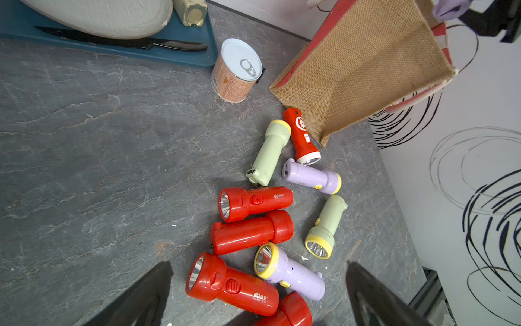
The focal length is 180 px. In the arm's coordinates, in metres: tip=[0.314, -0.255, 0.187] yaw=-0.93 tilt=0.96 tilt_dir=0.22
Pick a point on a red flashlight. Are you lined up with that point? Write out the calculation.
Red flashlight: pixel (234, 284)
Going straight down, the gripper lands at: (190, 252)
Error right in the picture ≈ 0.048 m
Error up in the picture ≈ -0.032 m
Picture right, in the arm's axes = (cos(yaw), sin(yaw)) = (cos(-0.93), sin(-0.93)) = (0.598, -0.802)
Picture up, in the arm's axes = (-sin(yaw), cos(yaw)) = (0.802, 0.598)
Move = error right · picture right + error up · picture up = 0.048 · (0.598, -0.802) + (-0.032) · (0.802, 0.598) = (0.003, -0.058) m
Goal = tip + move = (0.314, -0.255) + (0.003, -0.058) = (0.317, -0.313) m
Distance to move = √(0.003² + (-0.058)²) = 0.058 m
Lined up (within 0.02 m)? 0.058 ≥ 0.02, so no
